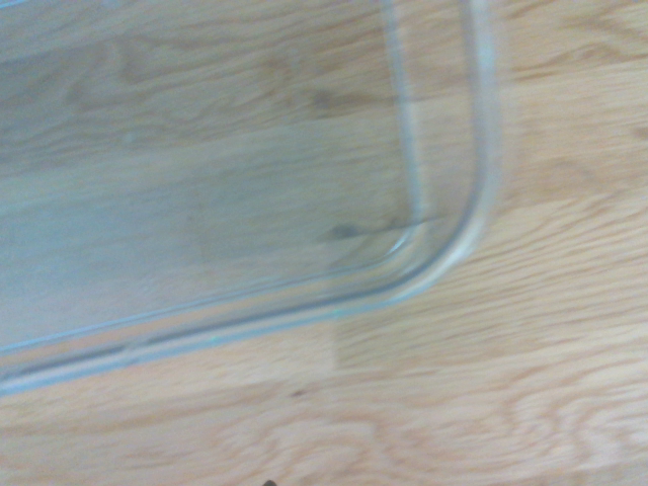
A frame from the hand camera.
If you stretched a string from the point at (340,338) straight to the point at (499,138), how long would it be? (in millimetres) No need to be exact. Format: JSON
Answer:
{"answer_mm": 108}
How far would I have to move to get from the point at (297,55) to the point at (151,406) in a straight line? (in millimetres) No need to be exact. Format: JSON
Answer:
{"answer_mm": 163}
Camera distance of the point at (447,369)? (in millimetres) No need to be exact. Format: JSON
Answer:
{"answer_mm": 253}
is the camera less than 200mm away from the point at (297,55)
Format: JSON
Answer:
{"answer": false}
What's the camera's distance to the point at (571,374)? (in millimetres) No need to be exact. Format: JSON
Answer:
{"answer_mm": 250}
